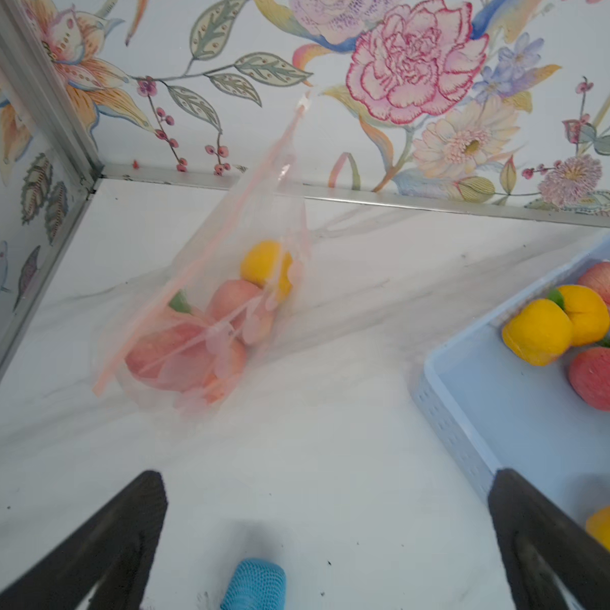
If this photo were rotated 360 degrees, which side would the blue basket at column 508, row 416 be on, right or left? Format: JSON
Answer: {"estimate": "right"}
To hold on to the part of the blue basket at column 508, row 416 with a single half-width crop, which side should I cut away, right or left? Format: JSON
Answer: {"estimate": "left"}
